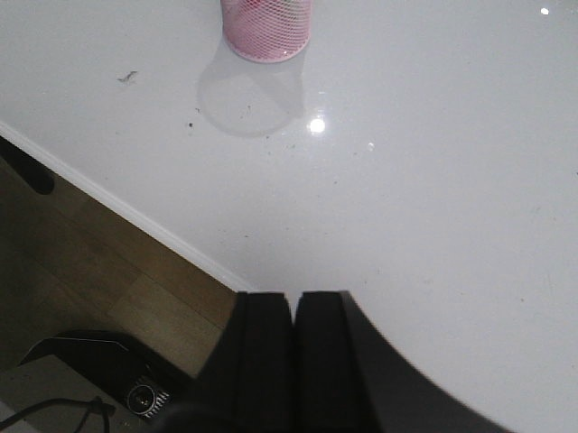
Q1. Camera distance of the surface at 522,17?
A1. 43.6 cm

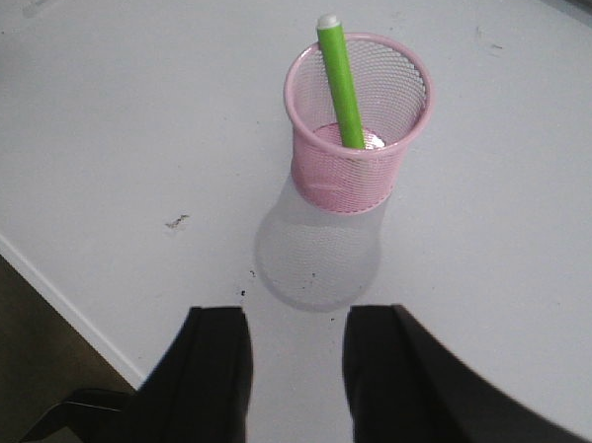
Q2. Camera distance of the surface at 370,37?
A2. 30.7 cm

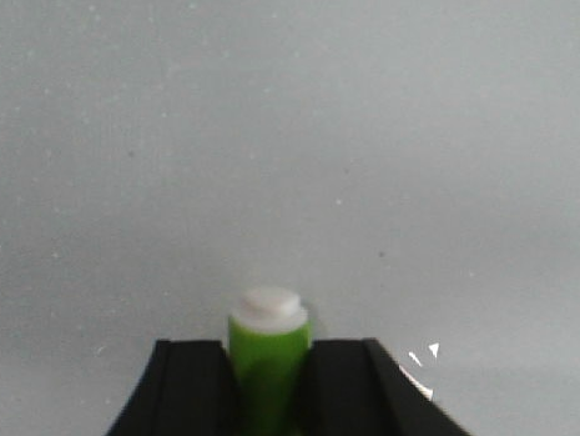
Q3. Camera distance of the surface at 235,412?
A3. 10.8 cm

